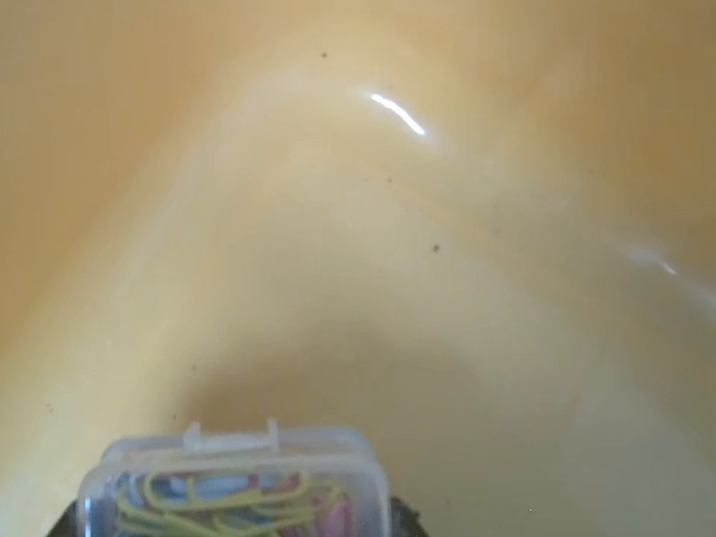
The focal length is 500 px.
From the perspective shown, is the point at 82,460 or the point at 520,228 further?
the point at 520,228

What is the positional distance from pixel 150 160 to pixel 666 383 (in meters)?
0.12

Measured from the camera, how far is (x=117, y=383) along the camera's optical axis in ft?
0.35

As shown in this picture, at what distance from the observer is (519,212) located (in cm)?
12.5

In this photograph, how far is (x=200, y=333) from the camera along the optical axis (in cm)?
11.2

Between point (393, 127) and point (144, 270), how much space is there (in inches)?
2.66

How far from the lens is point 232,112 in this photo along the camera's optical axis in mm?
117

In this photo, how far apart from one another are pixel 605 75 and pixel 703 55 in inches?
0.52

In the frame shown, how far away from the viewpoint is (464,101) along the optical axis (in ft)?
0.38

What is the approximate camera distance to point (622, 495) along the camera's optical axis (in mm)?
121

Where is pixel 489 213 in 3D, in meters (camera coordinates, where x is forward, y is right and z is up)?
(0.124, 0.028, 0.012)

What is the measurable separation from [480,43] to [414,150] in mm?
27

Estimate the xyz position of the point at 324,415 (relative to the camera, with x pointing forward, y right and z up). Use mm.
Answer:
(114, -9, -31)

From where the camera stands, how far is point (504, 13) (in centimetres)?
9.5

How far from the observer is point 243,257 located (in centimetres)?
11.6

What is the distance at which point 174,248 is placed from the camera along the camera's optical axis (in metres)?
0.11

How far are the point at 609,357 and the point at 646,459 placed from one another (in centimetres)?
2.0

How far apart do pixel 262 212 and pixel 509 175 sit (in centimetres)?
5.7

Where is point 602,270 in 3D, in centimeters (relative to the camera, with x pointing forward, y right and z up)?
(12.6, 5.1, 0.0)
